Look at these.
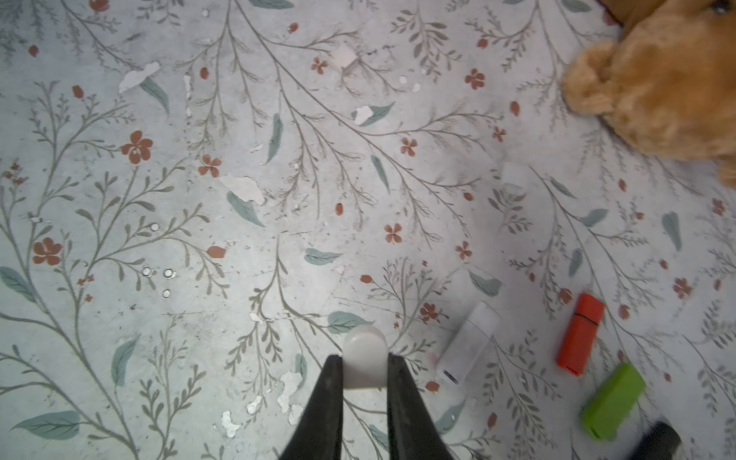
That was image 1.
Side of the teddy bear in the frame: right.
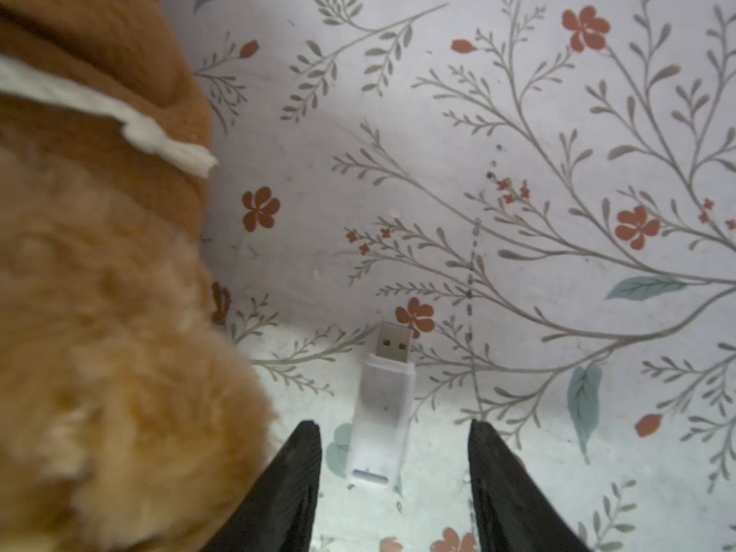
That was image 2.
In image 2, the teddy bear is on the left.
